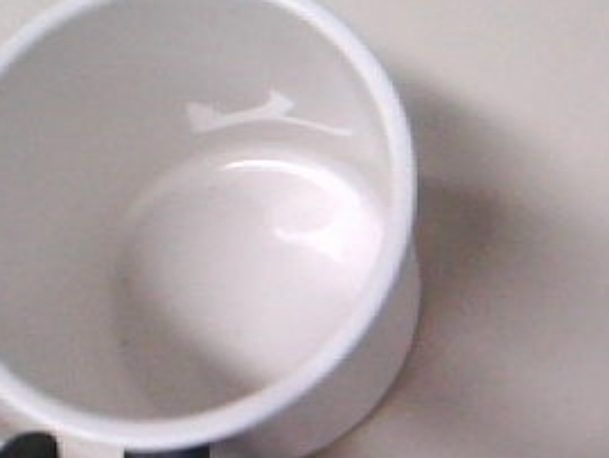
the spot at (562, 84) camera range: 30.1 centimetres
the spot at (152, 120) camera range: 27.5 centimetres
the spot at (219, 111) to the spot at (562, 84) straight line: 9.5 centimetres
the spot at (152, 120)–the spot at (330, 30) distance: 7.0 centimetres
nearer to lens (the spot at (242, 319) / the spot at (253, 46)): The spot at (253, 46)
